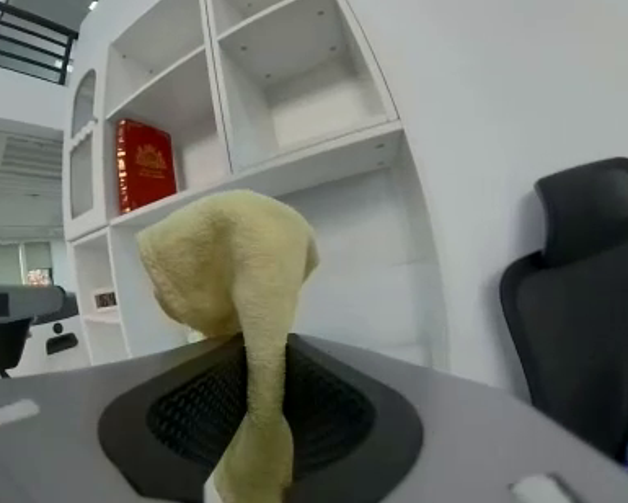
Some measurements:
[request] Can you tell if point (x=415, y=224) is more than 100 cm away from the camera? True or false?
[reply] False.
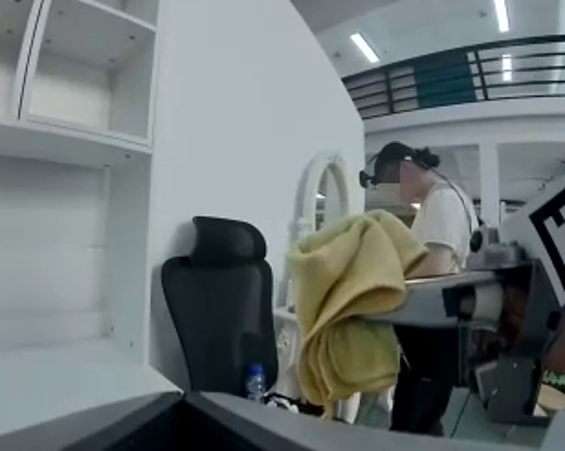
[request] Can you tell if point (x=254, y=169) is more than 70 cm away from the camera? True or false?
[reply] True.
